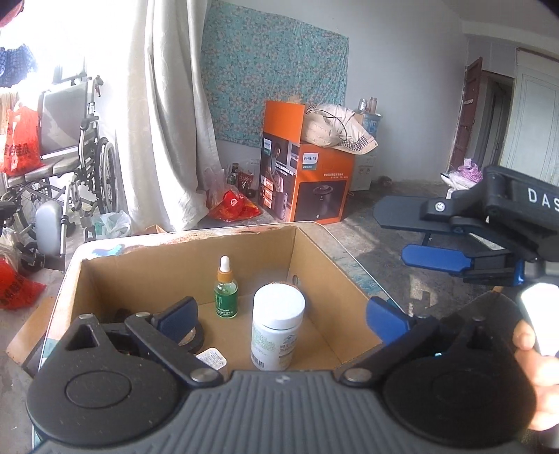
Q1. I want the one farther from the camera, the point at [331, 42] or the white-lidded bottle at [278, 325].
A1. The point at [331, 42]

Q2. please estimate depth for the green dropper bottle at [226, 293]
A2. 0.34 m

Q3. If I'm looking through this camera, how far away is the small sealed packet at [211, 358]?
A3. 0.25 m

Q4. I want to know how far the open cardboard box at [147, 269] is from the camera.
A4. 0.31 m

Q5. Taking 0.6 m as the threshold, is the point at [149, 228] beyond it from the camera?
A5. Yep

